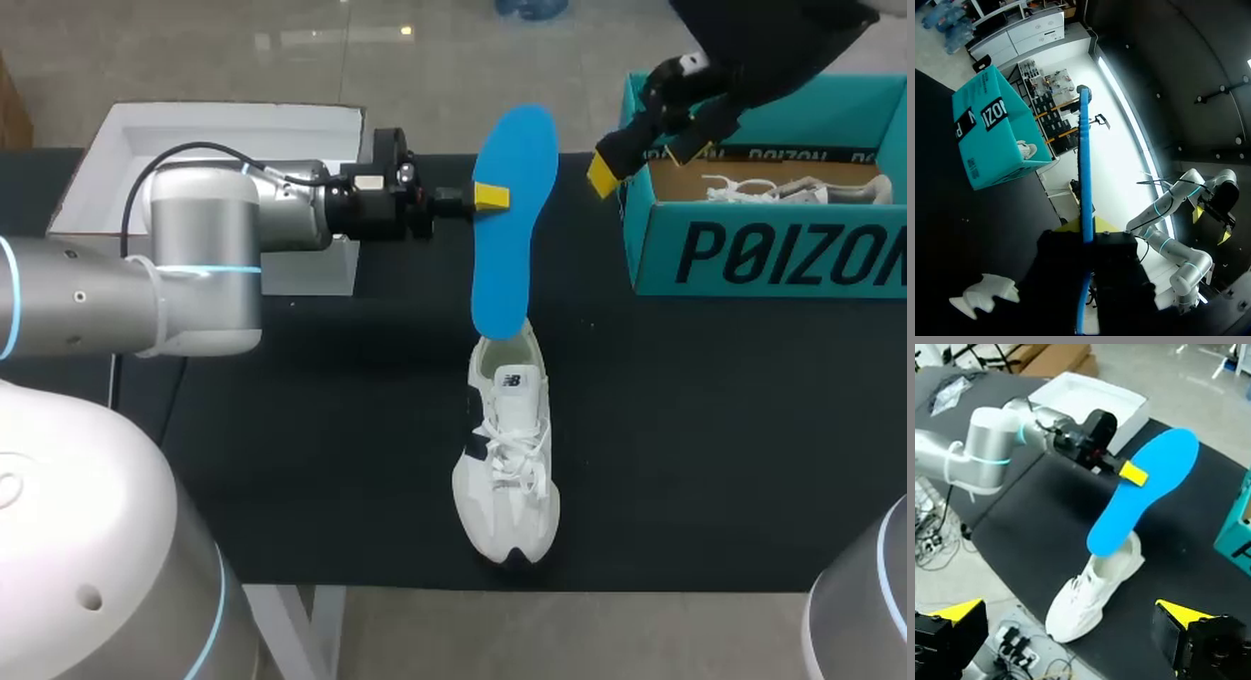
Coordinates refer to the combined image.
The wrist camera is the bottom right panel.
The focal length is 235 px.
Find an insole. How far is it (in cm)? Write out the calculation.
Location: (1141, 489)
Endpoints: (1120, 472), (1153, 503)
Size in pixels = sqrt((1153 - 1120)^2 + (503 - 472)^2) = 45 px
True size: about 7.1 cm
Depth = focal length * true size / size in pixels = 235 * 7.1 / 45 = 37.1 cm
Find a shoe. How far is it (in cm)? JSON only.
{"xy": [1087, 593], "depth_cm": 42.8}
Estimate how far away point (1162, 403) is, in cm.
180.4
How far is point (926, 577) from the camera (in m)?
1.535
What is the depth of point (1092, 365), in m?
2.017
